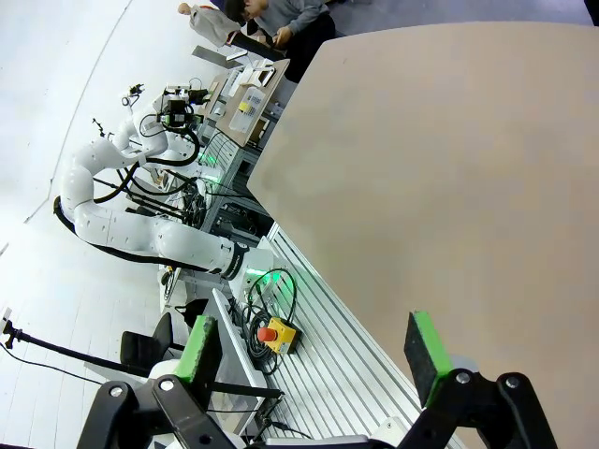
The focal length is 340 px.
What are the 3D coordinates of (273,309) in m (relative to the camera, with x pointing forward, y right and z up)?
(1.045, -0.086, -0.247)

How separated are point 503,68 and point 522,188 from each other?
0.731 ft

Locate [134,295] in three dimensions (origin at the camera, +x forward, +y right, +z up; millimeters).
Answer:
(3553, -1933, -745)

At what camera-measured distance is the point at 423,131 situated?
555 mm

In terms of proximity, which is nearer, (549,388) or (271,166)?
(549,388)

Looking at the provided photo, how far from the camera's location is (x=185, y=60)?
3.079m

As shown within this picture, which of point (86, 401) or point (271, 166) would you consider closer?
point (271, 166)

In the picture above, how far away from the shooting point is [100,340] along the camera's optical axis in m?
2.780

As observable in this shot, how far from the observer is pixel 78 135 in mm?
3015

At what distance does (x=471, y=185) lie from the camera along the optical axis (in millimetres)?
441

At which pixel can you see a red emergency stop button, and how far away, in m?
(271, 333), 0.858 m

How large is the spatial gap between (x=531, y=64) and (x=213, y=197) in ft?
6.317

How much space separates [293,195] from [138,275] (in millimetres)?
3647

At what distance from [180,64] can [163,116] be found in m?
2.640

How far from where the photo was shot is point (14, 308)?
229.1 centimetres

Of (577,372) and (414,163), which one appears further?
(414,163)

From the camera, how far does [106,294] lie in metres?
3.272

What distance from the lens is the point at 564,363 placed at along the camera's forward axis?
0.259 m
